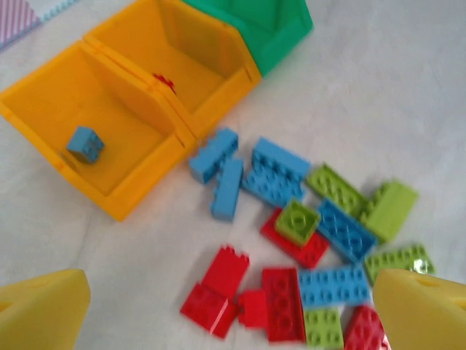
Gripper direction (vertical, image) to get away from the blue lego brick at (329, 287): up.
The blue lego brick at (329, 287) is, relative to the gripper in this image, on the right.
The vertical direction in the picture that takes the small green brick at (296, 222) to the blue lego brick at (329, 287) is down.
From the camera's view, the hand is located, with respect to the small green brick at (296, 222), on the left.
